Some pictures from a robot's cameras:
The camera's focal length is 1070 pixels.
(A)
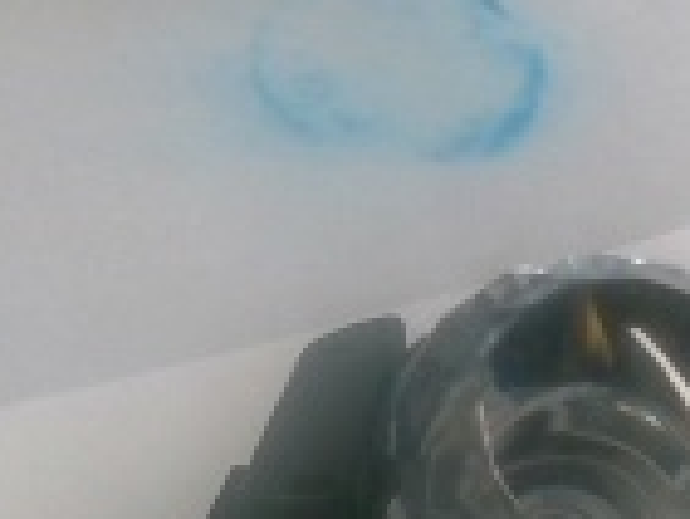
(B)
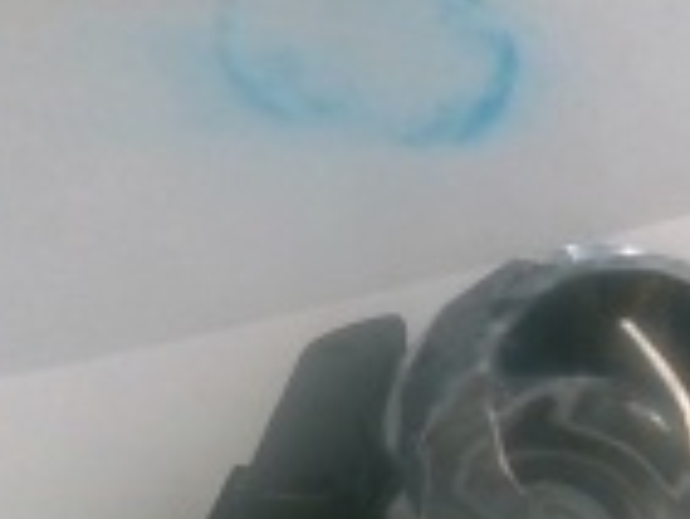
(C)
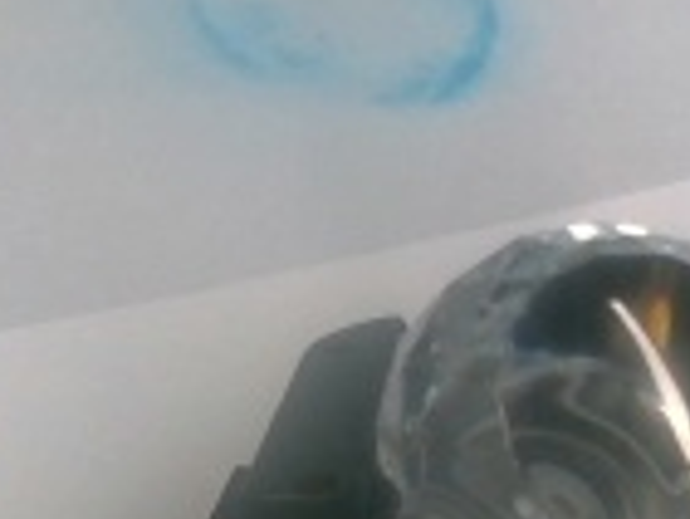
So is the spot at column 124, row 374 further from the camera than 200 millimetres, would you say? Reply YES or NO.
NO

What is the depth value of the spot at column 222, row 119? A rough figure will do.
Around 160 millimetres

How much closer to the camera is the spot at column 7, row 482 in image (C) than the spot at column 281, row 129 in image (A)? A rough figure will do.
44 millimetres

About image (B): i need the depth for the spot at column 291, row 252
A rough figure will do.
Around 156 millimetres

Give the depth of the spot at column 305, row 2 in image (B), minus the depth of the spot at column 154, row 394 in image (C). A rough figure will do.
46 millimetres

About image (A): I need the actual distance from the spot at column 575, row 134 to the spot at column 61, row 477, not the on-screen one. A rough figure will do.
Around 94 millimetres

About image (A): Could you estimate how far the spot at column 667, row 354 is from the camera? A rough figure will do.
Around 83 millimetres

